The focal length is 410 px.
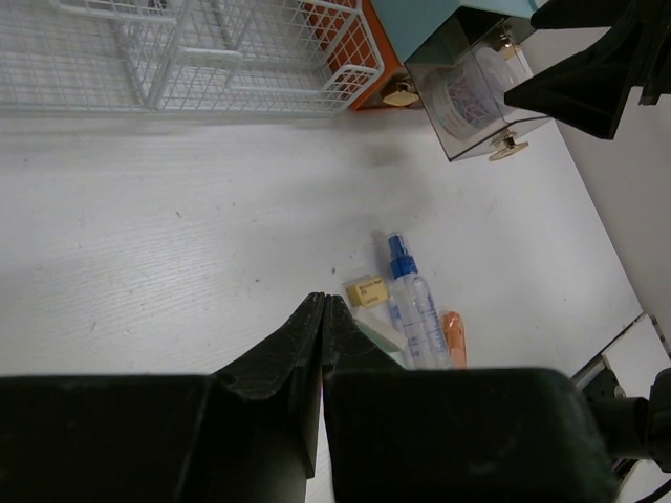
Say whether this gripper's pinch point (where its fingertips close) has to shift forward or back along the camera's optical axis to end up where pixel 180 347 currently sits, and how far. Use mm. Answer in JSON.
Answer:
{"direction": "forward", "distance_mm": 115}

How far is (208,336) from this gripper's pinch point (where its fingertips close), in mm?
155

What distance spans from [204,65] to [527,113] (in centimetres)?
27.0

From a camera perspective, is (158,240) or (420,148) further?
(420,148)

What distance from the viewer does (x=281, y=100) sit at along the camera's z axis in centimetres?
37.8

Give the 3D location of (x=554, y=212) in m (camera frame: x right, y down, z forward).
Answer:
(0.320, -0.067, 0.605)

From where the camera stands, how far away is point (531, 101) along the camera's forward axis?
0.290 meters

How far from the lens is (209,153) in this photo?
12.59 inches

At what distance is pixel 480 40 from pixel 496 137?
114mm

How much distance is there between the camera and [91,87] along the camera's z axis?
0.933 ft

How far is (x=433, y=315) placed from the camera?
357mm

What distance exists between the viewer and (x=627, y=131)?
647 mm

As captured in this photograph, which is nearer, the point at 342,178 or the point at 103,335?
the point at 103,335

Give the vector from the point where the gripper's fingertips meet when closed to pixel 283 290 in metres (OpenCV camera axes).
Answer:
(-0.037, 0.010, 0.169)

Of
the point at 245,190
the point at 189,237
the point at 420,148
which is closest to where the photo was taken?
the point at 189,237

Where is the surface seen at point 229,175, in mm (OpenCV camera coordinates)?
(-86, -65, 324)

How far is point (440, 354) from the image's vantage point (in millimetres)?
348

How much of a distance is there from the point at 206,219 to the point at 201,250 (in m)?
0.025

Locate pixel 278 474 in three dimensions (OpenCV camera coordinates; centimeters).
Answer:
(-0.9, 3.3, 6.1)

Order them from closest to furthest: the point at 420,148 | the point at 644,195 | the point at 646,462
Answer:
the point at 420,148
the point at 646,462
the point at 644,195

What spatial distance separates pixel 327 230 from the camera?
1.185 feet

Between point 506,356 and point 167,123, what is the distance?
15.67 inches

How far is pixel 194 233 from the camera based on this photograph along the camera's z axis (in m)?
0.293

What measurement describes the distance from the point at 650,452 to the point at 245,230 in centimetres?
44.8

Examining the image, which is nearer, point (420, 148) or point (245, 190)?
point (245, 190)

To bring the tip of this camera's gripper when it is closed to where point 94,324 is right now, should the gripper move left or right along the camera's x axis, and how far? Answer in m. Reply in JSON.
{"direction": "left", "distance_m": 0.139}

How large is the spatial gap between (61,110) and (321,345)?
27.3cm
